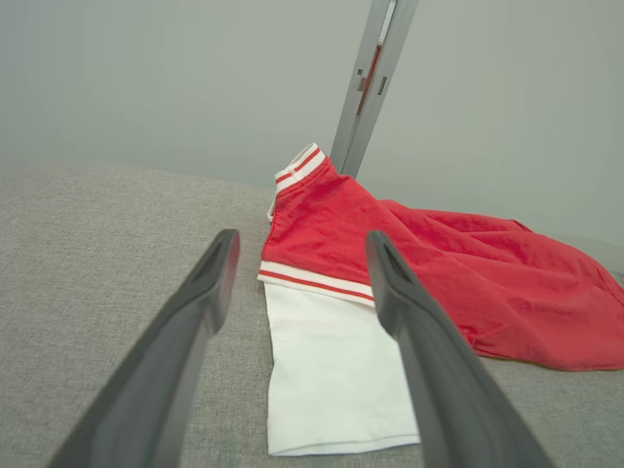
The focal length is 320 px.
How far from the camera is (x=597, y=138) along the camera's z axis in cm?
74.7

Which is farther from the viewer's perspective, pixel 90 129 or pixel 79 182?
pixel 90 129

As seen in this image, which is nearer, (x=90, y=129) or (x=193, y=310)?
(x=193, y=310)

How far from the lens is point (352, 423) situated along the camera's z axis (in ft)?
0.607

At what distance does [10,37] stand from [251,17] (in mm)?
444

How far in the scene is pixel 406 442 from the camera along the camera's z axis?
0.184 m

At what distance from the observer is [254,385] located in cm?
19.0

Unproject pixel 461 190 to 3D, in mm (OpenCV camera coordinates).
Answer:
(367, -109, 789)

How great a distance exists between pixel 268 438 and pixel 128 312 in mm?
121

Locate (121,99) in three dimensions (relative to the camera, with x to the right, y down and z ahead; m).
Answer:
(-0.378, -0.267, 0.588)

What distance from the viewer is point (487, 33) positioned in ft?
1.953

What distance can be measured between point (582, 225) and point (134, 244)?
3.608 feet

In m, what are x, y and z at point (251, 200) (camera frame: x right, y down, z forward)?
(-0.071, -0.040, 0.369)

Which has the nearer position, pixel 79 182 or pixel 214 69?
pixel 79 182

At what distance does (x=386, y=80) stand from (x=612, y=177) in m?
0.666

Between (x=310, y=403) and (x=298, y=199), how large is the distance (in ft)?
0.473

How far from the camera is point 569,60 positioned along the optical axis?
640mm

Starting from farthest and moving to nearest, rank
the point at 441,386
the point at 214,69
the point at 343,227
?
the point at 214,69 → the point at 343,227 → the point at 441,386

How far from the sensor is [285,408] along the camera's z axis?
182mm

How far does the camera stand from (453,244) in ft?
1.161

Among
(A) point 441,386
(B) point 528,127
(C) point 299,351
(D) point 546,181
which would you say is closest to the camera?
(A) point 441,386

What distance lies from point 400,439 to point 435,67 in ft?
2.149

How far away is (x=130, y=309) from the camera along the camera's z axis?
209mm
